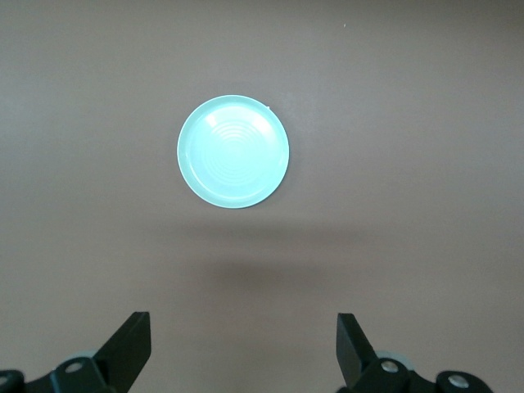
How far off is the plate at <233, 146> from the fingertips in each gripper direction? left by 4.2 cm, then up by 11.8 cm, then forward by 38.1 cm
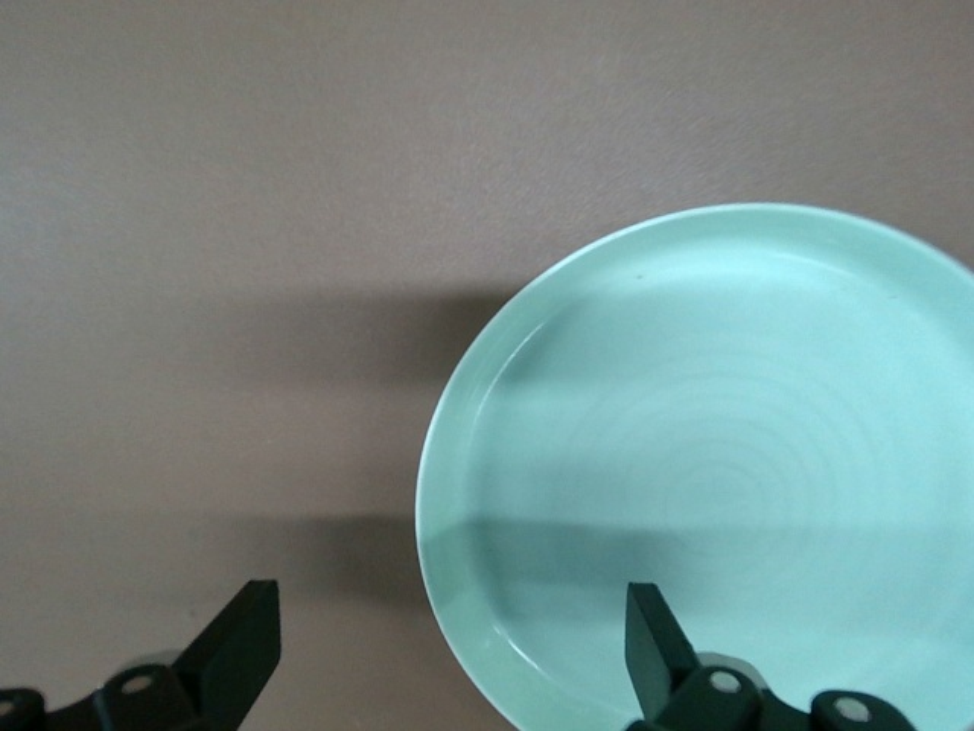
How far off is the plate at <719, 410> from the fingertips in each gripper direction? right by 8.0 cm, then up by 4.9 cm, then forward by 2.1 cm
